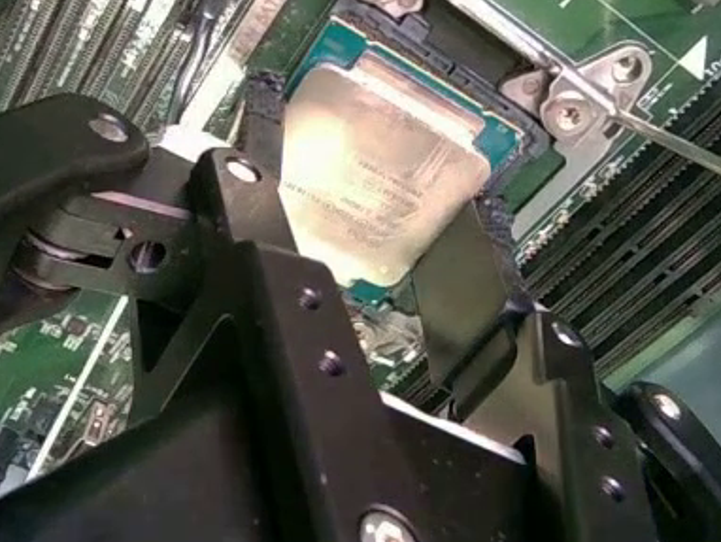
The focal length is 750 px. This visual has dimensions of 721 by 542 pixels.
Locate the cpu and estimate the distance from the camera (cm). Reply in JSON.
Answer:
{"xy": [367, 144], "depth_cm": 14.3}

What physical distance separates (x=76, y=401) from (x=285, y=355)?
147 millimetres

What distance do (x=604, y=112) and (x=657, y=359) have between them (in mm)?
73

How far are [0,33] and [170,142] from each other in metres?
0.051

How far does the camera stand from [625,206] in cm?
16.1

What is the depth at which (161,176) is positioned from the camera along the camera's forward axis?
108mm

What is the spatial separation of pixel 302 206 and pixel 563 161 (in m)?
0.054

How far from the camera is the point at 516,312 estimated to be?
0.427 feet

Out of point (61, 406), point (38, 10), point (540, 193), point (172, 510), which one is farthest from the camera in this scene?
point (61, 406)

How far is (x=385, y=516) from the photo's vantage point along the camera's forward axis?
66 mm

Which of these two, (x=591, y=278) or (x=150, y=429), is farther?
(x=591, y=278)

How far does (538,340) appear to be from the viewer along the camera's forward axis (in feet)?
0.388

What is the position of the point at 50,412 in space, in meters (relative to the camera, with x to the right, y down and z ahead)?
(-0.087, 0.040, 0.205)

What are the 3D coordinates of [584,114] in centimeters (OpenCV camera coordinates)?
(4.2, -3.0, 14.4)

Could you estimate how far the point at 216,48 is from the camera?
0.141 metres

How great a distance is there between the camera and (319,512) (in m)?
0.063

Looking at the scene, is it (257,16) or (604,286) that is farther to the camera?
(604,286)

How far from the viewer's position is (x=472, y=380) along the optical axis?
5.17 inches
